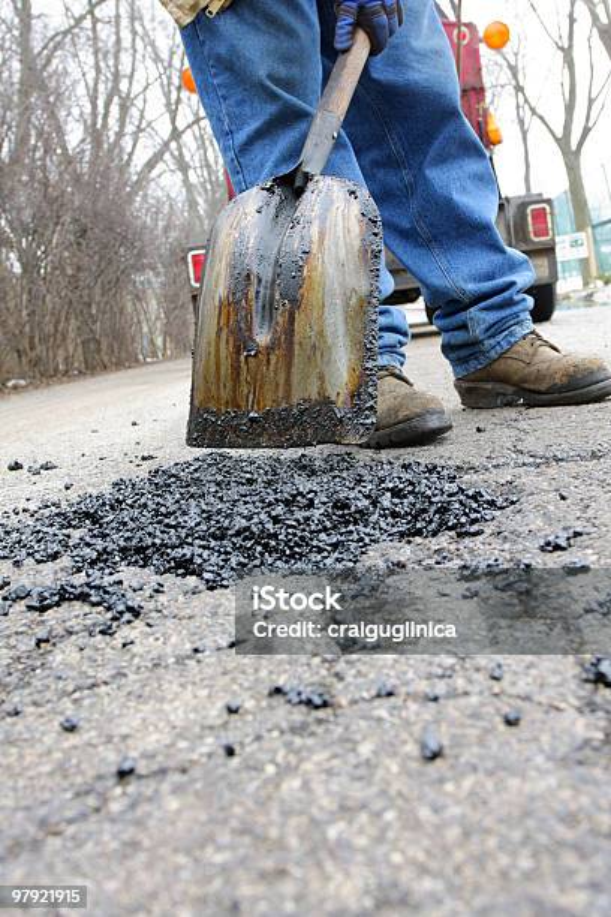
- Depth estimate for the shovel, please. In centimetres, please.
- Approximately 191 centimeters
- Determine the distance from the shovel at (292, 301) to the denim pant cuff at (493, 349). In centimetres, please.
- Approximately 58 centimeters
- depth of the denim pant cuff at (493, 349)
In centimetres, please.
- Approximately 235 centimeters
- The wooden shovel handle at (333, 108): more than 330 centimeters from the lens or not?
- No
- I need to know if the point at (435, 788) is closer than 300 centimeters to the camera.
- Yes
- Which is nearer to us in this shot, the work boot at (405, 412) or the point at (2, 689)?
- The point at (2, 689)
- What is the depth value of the point at (50, 612), in centimetres?
- Approximately 155 centimeters
- Quick check: how far is the wooden shovel handle at (333, 108) from the work boot at (405, 412), in centimetres?
- Approximately 52 centimeters
